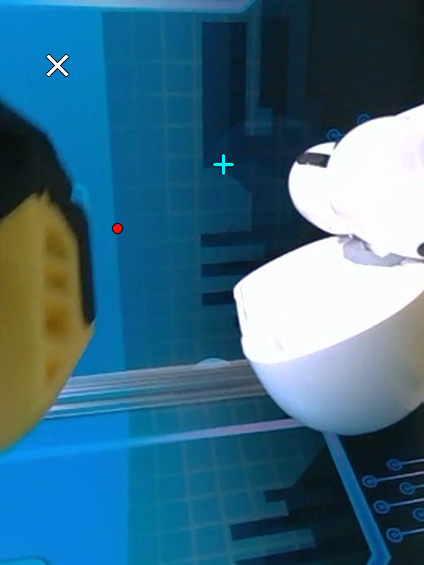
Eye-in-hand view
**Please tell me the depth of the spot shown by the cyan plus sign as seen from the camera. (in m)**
0.716 meters

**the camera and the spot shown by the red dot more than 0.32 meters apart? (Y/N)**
Y

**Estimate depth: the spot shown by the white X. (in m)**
0.640 meters

